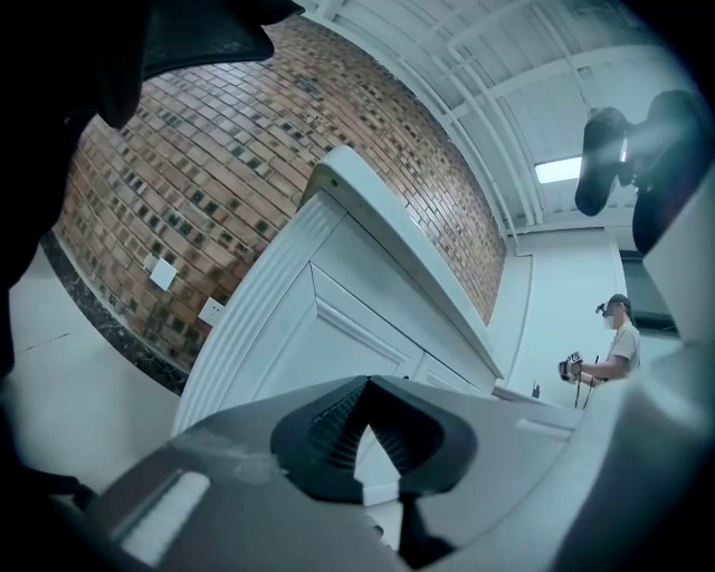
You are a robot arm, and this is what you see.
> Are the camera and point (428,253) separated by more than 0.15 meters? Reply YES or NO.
YES
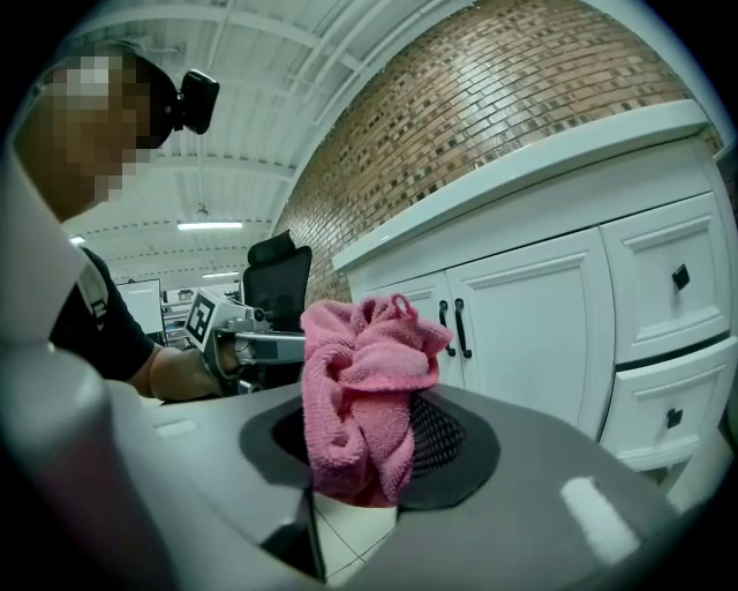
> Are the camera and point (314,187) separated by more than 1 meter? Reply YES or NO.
YES
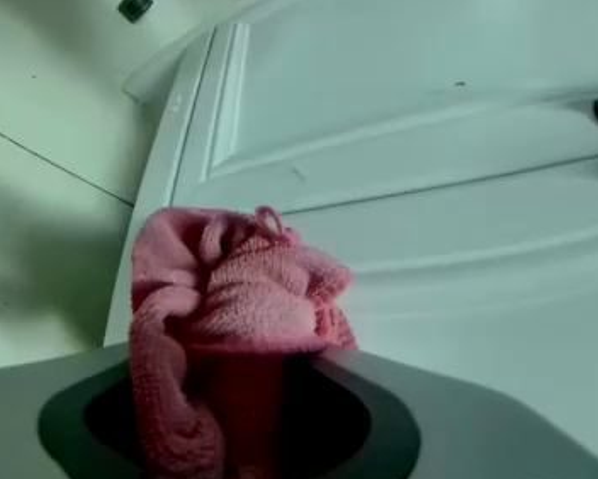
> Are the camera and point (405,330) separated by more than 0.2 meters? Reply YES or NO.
NO
